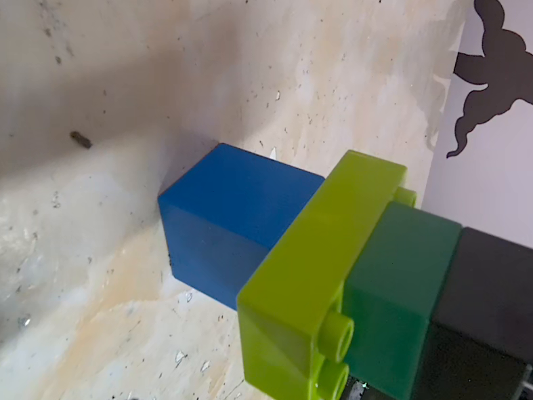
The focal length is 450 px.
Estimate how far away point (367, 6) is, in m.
0.24
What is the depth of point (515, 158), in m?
0.61
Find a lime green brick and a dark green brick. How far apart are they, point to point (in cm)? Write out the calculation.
Lime green brick: pixel (296, 332), depth ≈ 9.5 cm
Dark green brick: pixel (396, 278), depth ≈ 10.3 cm
Difference across the image ≈ 2.5 cm
Depth difference = 10.3 - 9.5 = 0.8 cm
Distance = √(difference across the image² + depth difference²) = √(2.5² + 0.8²) = 2.6 cm
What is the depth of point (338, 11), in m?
0.21
